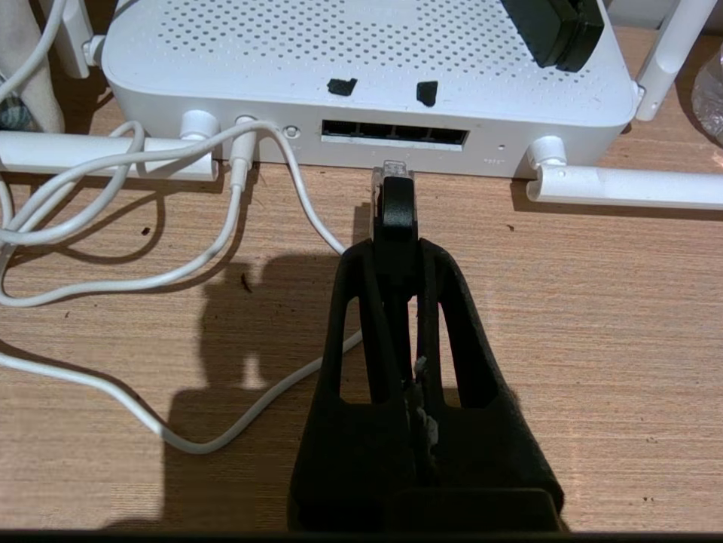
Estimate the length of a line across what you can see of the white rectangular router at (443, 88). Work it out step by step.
Physical span ≈ 19.4 cm
Endpoints: (112, 88), (638, 88)
Span in the image = 638 - 112 = 526 px
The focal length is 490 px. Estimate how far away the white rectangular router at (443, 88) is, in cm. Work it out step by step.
Distance = focal length × physical span / span in the image = 490 × 19.4 / 526 = 18.1 cm
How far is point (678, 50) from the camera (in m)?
0.19
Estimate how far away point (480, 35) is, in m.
0.19
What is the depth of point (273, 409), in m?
0.15
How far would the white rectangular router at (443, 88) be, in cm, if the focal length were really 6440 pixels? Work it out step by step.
Distance = focal length × physical span / span in the image = 6440 × 19.4 / 526 = 237.5 cm
